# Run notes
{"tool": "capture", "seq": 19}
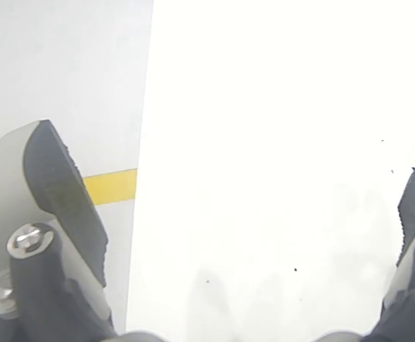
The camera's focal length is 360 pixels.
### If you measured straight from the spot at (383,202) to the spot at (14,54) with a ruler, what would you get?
183 cm.

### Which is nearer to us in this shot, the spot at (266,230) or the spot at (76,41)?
The spot at (266,230).

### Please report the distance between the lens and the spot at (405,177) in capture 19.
22 cm.

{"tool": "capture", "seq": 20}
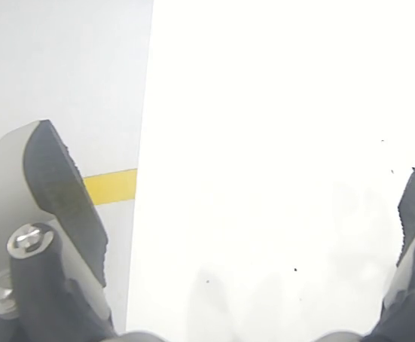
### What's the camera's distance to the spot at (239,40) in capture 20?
32 cm.

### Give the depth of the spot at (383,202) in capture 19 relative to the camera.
22 cm.

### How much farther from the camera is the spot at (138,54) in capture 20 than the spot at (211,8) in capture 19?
108 cm.

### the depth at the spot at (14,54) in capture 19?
166 cm.

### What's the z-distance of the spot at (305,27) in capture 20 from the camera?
30 cm.

